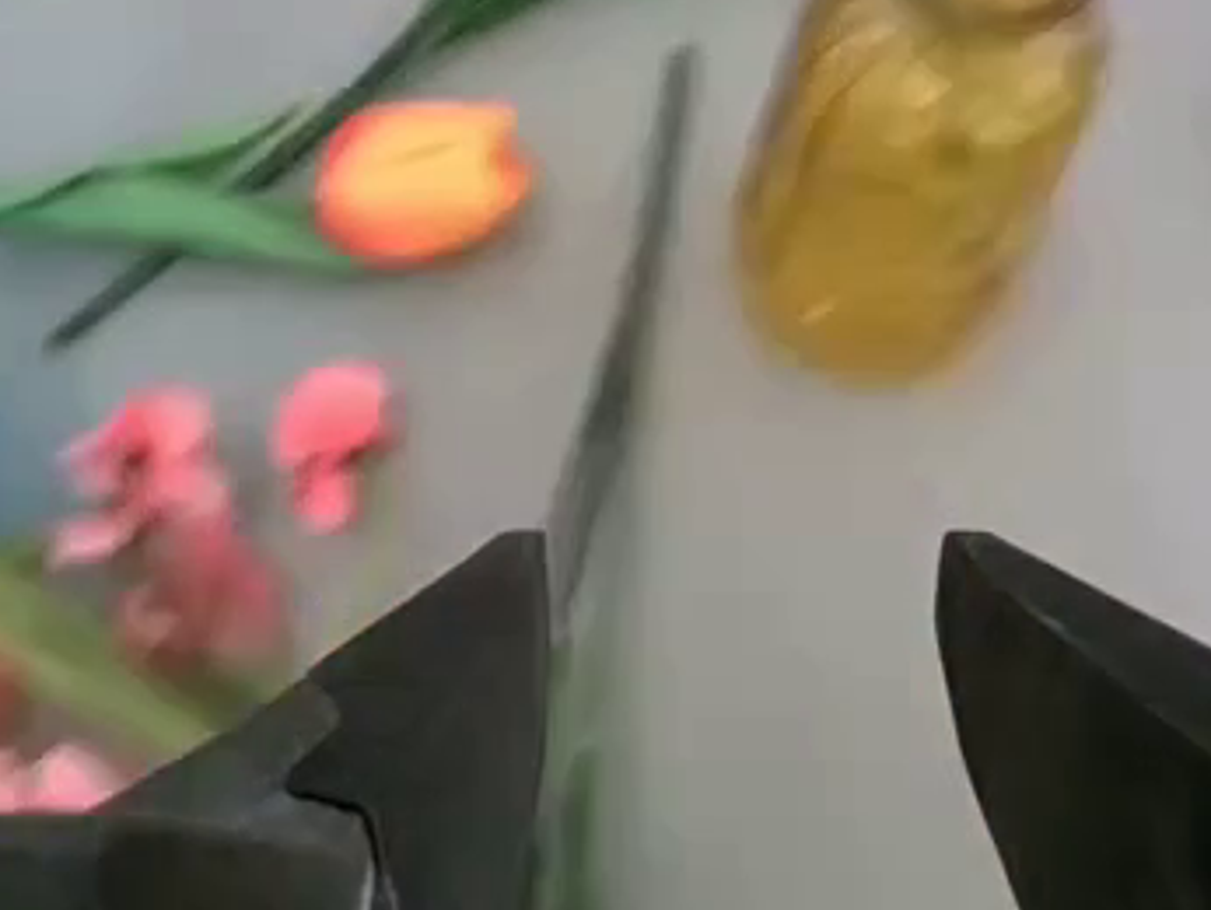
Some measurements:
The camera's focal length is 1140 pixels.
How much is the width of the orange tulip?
~0.048 meters
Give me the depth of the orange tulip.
~0.252 meters
